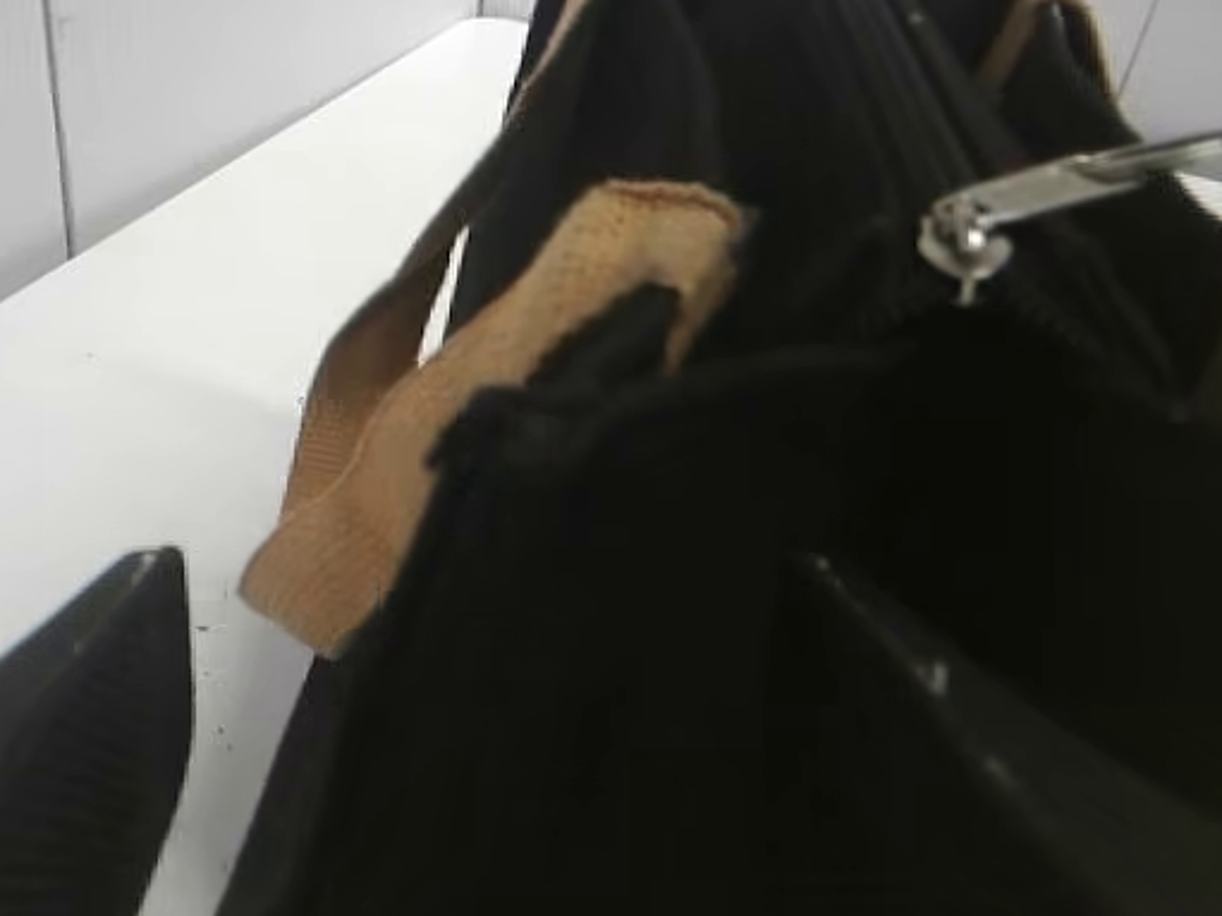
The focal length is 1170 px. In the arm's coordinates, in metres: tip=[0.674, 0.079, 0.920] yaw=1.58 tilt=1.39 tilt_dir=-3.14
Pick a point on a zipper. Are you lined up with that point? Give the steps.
Zipper: at (876, 51)
Where the gripper would land if it went straight down: below the image
Gap right in the image ≈ 0.049 m
Gap up in the image ≈ 0.059 m
Image right, in the arm's axes = (cos(yaw), sin(yaw)) = (cos(1.58), sin(1.58)) = (-0.009, 1.000)
Image up, in the arm's axes = (-sin(yaw), cos(yaw)) = (-1.000, -0.009)
Move = gap right × image right + gap up × image up = 0.049 × (-0.009, 1.000) + 0.059 × (-1.000, -0.009) = (-0.059, 0.048) m
New position = tip + move = (0.674, 0.079) + (-0.059, 0.048) = (0.615, 0.127) m
Length of the move = √((-0.059)² + 0.048²) = 0.076 m
Lined up (within 0.02 m)? 0.076 ≥ 0.02, so no
